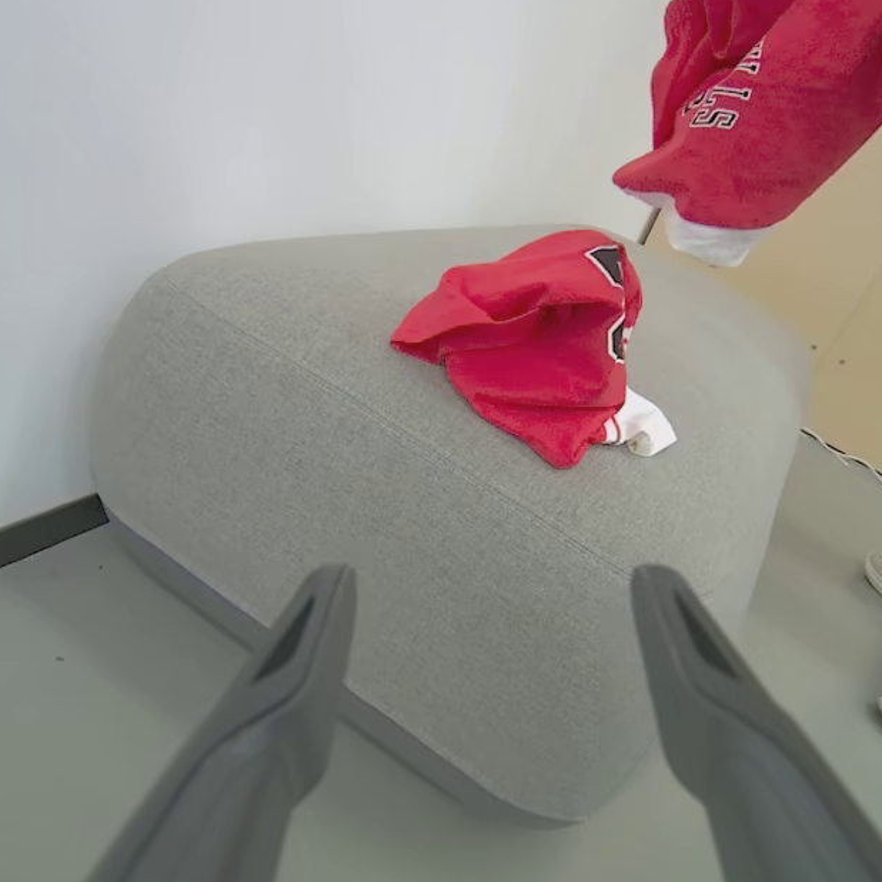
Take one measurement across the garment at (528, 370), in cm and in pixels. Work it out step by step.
True size ≈ 14.1 cm
Opposite edges: (503, 258), (549, 462)
Size in pixels = sqrt((549 - 503)^2 + (462 - 258)^2) = 209 px
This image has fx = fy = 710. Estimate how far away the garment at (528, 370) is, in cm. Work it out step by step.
Depth = focal length * true size / size in pixels = 710 * 14.1 / 209 = 47.9 cm
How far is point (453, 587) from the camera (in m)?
0.48
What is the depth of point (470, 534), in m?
0.47
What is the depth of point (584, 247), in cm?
46.6
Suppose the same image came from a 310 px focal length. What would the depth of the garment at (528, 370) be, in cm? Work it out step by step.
Depth = focal length * true size / size in pixels = 310 * 14.1 / 209 = 20.9 cm
